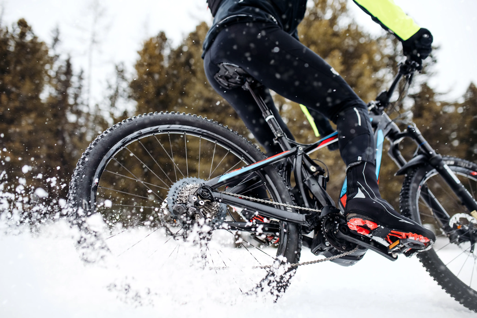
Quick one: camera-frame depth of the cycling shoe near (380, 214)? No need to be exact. 774 millimeters
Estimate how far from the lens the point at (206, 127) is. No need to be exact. 891 millimeters
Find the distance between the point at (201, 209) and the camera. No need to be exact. 822 millimeters
